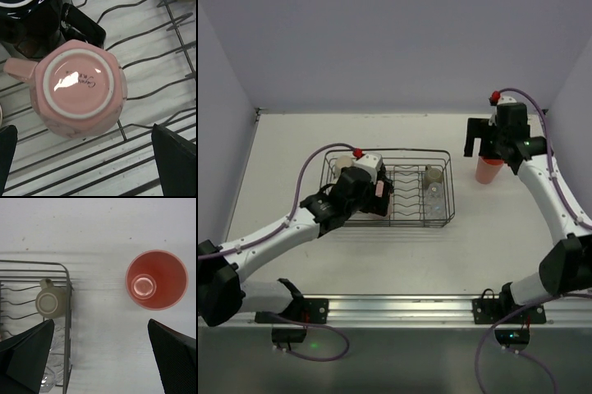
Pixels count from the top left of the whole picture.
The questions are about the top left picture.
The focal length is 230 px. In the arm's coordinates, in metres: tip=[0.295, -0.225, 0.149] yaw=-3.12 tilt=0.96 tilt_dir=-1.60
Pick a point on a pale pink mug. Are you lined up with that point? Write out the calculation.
Pale pink mug: at (78, 88)
Going straight down, the gripper lands at: (81, 141)
Gap right in the picture ~ -0.002 m
Gap up in the picture ~ 0.036 m
Picture right, in the arm's axes = (cos(yaw), sin(yaw)) = (cos(-3.12), sin(-3.12)) = (-1.000, -0.022)
Picture up, in the arm's axes = (-sin(yaw), cos(yaw)) = (0.022, -1.000)
Move = gap right * picture right + gap up * picture up = -0.002 * (-1.000, -0.022) + 0.036 * (0.022, -1.000) = (0.003, -0.036) m
Goal = tip + move = (0.295, -0.225) + (0.003, -0.036) = (0.298, -0.261) m
Length of the move = sqrt(0.003**2 + (-0.036)**2) = 0.036 m
Lined up (within 0.02 m)? 0.036 >= 0.02, so no
